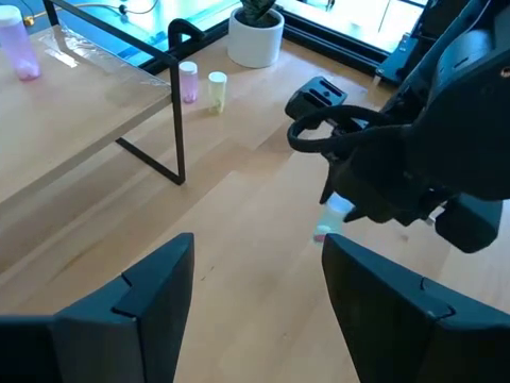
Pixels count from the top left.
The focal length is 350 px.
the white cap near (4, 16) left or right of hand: left
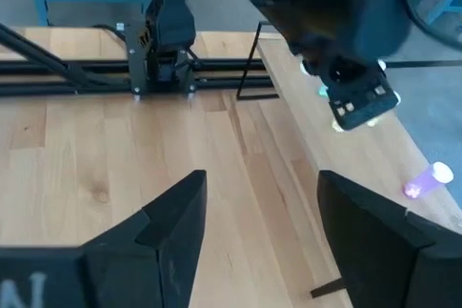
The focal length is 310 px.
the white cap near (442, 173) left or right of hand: right
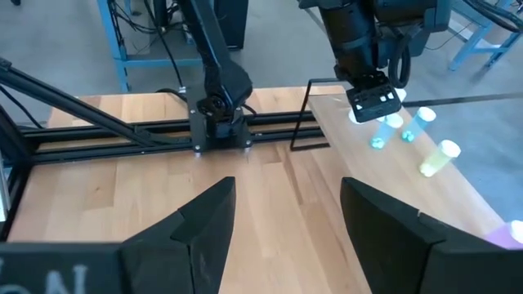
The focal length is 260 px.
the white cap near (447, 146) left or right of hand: right
